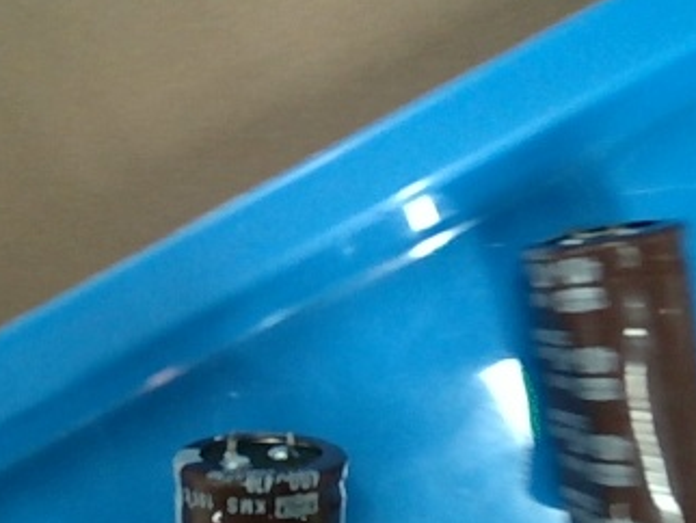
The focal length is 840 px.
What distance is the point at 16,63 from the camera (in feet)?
0.56

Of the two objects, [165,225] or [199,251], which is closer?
[199,251]

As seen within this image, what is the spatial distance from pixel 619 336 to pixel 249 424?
0.246ft

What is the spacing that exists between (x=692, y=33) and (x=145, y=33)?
10.1cm

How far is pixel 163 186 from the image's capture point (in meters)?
0.17

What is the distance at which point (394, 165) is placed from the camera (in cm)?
14.2

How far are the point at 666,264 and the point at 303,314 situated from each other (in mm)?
69

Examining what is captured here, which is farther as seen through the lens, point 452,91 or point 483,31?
point 483,31

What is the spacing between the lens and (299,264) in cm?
14.3

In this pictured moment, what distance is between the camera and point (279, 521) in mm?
126

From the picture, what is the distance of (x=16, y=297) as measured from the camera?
0.17 m

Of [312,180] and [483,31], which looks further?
[483,31]

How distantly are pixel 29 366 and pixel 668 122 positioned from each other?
0.431ft

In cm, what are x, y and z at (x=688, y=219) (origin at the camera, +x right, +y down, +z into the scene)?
(6.9, -0.8, 17.5)

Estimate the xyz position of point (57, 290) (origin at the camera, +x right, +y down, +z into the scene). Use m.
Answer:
(-0.061, 0.006, 0.172)

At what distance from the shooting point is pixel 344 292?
171 mm

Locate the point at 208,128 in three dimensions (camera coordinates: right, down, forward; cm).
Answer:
(-2.8, -2.7, 17.3)

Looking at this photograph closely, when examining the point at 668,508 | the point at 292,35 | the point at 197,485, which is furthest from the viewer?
the point at 292,35

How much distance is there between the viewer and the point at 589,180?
0.568ft

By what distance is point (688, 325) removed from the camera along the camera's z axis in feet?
0.49

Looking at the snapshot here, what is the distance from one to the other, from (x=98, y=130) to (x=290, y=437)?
75 millimetres

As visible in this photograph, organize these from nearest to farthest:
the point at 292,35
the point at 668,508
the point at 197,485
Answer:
the point at 197,485 → the point at 668,508 → the point at 292,35
